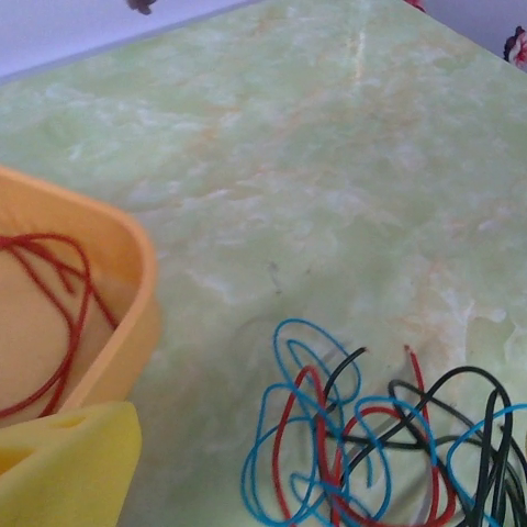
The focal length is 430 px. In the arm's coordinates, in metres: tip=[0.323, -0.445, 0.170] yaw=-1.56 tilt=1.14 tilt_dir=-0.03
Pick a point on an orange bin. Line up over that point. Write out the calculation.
Orange bin: pixel (21, 329)
Going straight down, the gripper lands at: (303, 497)
Error right in the picture ≈ -0.168 m
Error up in the picture ≈ 0.079 m
Picture right, in the arm's axes = (cos(yaw), sin(yaw)) = (cos(-1.56), sin(-1.56)) = (0.011, -1.000)
Picture up, in the arm's axes = (-sin(yaw), cos(yaw)) = (1.000, 0.011)
Move = error right × picture right + error up × picture up = -0.168 × (0.011, -1.000) + 0.079 × (1.000, 0.011) = (0.077, 0.169) m
Target = tip + move = (0.323, -0.445) + (0.077, 0.169) = (0.400, -0.276) m
Length of the move = √(0.077² + 0.169²) = 0.186 m
Already lined up (within 0.02 m)? 0.186 ≥ 0.02, so no
